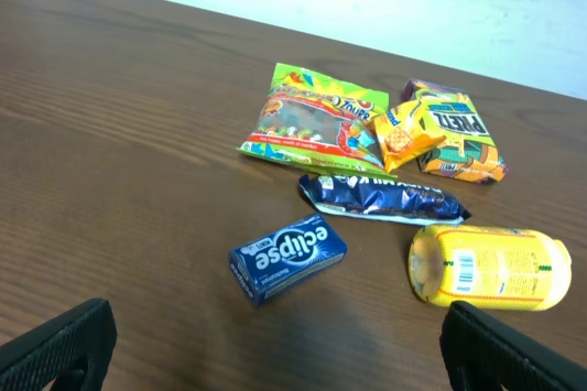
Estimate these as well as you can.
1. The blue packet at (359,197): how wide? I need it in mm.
Roughly 34mm
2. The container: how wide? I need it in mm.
Roughly 55mm
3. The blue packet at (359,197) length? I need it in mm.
Roughly 145mm
